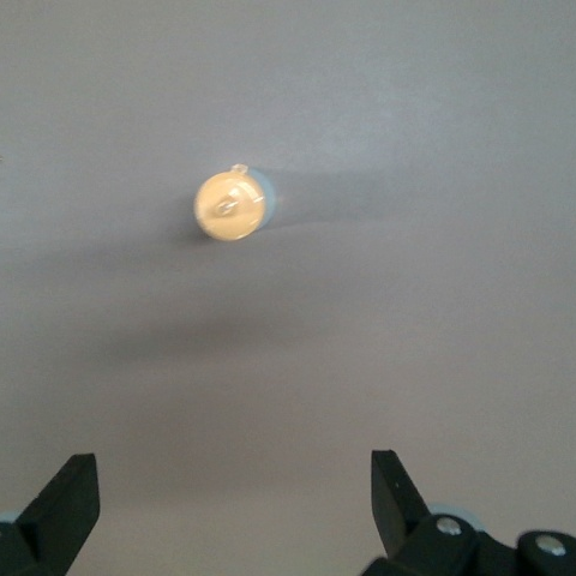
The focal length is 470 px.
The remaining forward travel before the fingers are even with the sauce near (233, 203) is 20.4cm.
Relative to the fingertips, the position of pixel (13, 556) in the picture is lower.
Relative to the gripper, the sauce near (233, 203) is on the left.
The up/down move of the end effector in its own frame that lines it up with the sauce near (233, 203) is 10.3cm up.
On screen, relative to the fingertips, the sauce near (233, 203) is higher.
